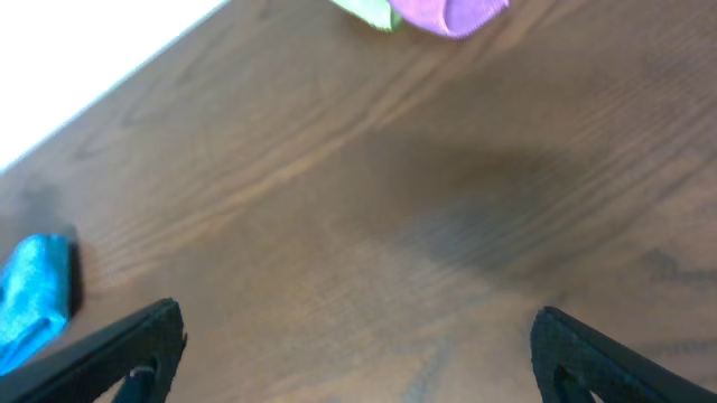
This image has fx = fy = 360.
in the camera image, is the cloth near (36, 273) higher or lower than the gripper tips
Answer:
higher
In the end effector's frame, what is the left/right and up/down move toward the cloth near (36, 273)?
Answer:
left: 333 millimetres, down: 154 millimetres
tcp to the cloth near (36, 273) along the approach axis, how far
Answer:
234 millimetres
